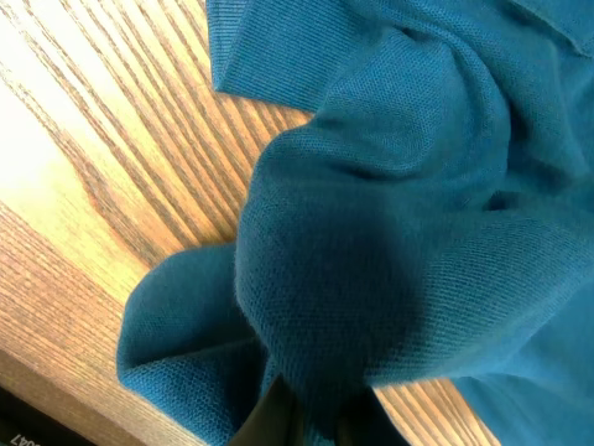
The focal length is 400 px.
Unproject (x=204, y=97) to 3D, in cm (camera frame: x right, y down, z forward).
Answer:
(-3.9, -5.4, 17.4)

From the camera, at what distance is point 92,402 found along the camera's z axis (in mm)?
237

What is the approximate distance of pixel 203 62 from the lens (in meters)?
0.168

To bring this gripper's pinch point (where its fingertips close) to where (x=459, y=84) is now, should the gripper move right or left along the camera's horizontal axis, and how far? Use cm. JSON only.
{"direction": "right", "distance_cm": 6.5}

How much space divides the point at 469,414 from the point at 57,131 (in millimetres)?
310

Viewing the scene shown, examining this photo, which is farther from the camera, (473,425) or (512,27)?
(473,425)

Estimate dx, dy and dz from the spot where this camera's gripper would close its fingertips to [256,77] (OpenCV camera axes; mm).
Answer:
(-22, -95, 76)

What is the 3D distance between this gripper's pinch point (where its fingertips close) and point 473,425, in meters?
0.263

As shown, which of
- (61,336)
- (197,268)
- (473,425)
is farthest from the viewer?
(473,425)

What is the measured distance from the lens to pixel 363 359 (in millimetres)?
88

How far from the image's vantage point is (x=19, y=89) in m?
0.165

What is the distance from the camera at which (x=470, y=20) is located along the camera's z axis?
16.2cm

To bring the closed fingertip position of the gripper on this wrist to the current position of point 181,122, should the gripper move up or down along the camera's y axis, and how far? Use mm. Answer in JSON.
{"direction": "up", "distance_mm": 78}

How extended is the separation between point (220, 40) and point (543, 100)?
0.143 metres

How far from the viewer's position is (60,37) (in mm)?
159

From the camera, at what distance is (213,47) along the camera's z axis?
0.536 feet

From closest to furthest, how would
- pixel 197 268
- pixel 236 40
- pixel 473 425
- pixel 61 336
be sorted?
1. pixel 236 40
2. pixel 197 268
3. pixel 61 336
4. pixel 473 425

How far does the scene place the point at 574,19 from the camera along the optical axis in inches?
6.70

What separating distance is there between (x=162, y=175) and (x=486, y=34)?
0.505 feet

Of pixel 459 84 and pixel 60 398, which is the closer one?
pixel 459 84

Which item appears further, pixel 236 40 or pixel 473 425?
pixel 473 425

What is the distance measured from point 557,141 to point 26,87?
0.230 metres

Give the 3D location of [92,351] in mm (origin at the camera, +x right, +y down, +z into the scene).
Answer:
(-110, 69, 222)

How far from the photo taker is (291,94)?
0.175 metres

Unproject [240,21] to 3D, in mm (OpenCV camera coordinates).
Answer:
(-22, -79, 159)

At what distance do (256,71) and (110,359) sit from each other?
17.2 centimetres

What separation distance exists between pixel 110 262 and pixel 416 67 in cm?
16.7
